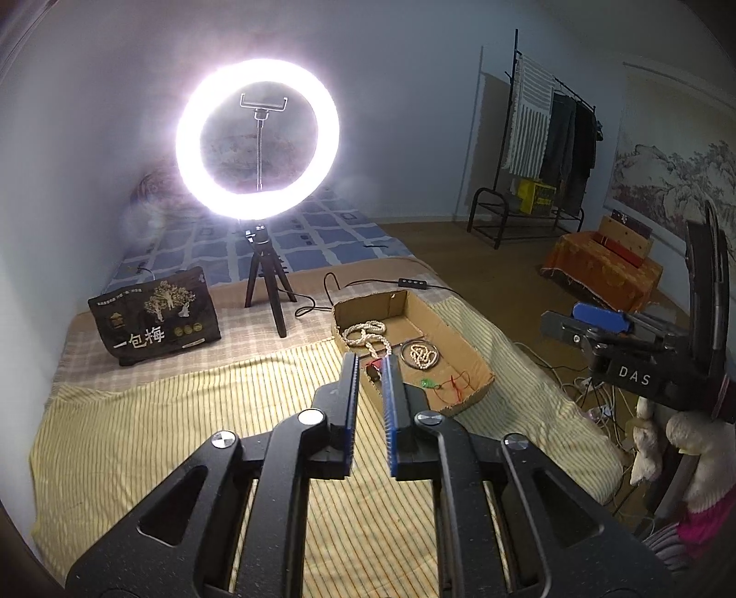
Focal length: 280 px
How far does the camera sit from the spot at pixel (554, 180) (centimetres)?
about 195.0 cm

How far does the camera sit from the spot at pixel (376, 338) (centimetres)?
about 50.8 cm

How far does the camera sit from the spot at pixel (556, 191) (centimetres)?
about 203.7 cm

How far does the camera sit from the spot at pixel (410, 331) (centimetres)?
about 54.4 cm

